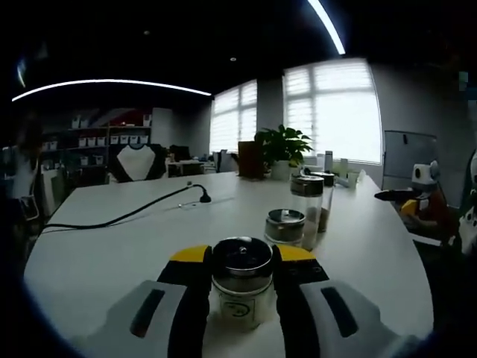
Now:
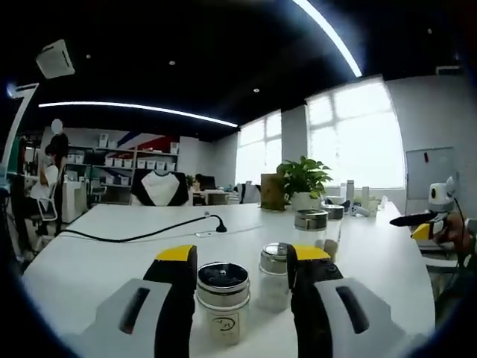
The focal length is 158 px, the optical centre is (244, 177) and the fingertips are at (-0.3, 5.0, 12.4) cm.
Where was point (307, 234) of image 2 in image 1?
[304, 200]
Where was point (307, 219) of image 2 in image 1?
[304, 184]
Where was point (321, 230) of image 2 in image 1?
[317, 197]
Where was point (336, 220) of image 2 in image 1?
[328, 187]
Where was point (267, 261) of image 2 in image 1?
[273, 229]
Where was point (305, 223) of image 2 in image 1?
[302, 188]
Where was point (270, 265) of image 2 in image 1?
[277, 233]
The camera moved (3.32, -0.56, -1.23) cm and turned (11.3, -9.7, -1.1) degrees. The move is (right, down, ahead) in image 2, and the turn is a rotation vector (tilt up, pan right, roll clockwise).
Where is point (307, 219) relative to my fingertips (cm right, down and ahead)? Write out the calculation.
In image 1: (304, 184)
Lens distortion: small
Without the rotation = (304, 184) rotated by (-11.3, 9.7, 1.1) degrees = (339, 220)
Parallax in x = 339 - 307 = 32 px
Pixels from centre = 339 - 244 = 95 px
Depth = (focal length · move right - pixels from centre · move ahead) / parallax = (158 · 3.32 - 95 · (-1.23)) / 32 = (524.56 - (-116.85)) / 32 = 641.41 / 32 = 20.0 cm
Right of the camera ≈ 8.8 cm
Down from the camera ≈ 5.9 cm
From the fingertips = (right, down, depth) - fingertips = (8.8, 5.9, 20.0) - (-0.3, 5.0, 12.4) = (9.1, 0.9, 7.6) cm
Would closing now pinch that exact spot? no
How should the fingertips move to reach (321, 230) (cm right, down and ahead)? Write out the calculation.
In image 1: (317, 197)
Lens distortion: too large to triangulate
Depth by eye ≈ 20.3 cm
Right of the camera ≈ 11.4 cm
Down from the camera ≈ 7.9 cm
From the fingertips = (right, down, depth) - fingertips = (11.4, 7.9, 20.3) - (-0.3, 5.0, 12.4) = (11.7, 2.9, 7.9) cm
Would closing now pinch that exact spot? no
